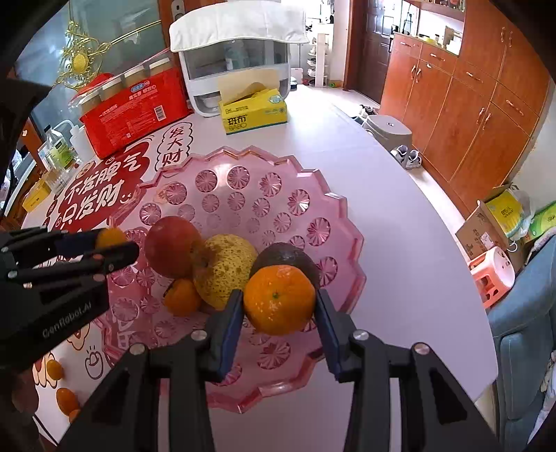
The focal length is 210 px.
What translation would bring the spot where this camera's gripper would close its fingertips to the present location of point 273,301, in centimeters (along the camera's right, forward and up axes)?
(-0.3, -3.0, 0.7)

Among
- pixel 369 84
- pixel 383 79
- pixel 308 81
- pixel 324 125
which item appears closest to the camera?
pixel 324 125

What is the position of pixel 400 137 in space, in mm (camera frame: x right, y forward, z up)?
(722, 1005, 601)

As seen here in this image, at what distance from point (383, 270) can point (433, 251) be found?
9.4 cm

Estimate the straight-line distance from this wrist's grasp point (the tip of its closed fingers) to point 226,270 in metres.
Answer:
0.061

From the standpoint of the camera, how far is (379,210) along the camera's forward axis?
0.910ft

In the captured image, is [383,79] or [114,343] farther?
[383,79]

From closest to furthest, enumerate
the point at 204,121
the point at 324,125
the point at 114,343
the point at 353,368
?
1. the point at 353,368
2. the point at 114,343
3. the point at 324,125
4. the point at 204,121

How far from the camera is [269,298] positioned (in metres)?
0.100

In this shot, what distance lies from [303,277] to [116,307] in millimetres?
255

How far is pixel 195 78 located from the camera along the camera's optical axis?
344 millimetres

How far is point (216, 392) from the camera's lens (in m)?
0.118

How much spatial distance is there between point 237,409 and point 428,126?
6.356ft

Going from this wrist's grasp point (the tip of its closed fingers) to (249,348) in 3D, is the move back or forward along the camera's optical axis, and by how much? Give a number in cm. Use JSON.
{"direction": "forward", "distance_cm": 3.5}

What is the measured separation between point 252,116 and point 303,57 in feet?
10.657

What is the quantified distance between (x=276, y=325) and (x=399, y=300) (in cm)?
18.0

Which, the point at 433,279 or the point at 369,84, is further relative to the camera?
the point at 369,84

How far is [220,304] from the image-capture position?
0.172 m

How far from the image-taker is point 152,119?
0.413 metres

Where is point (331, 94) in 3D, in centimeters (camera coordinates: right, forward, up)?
(70.0, 228.0, 192.8)

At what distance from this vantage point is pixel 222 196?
260mm

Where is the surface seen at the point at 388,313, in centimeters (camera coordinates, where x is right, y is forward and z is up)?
(12.1, 20.2, -8.2)

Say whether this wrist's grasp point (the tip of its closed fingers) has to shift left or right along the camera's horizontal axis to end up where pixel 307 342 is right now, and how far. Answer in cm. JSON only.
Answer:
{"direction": "right", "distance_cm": 2.0}

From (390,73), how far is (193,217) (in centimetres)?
211.3

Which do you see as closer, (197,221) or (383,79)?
(197,221)

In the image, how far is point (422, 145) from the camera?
4.453 ft

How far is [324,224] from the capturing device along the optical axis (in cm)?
20.5
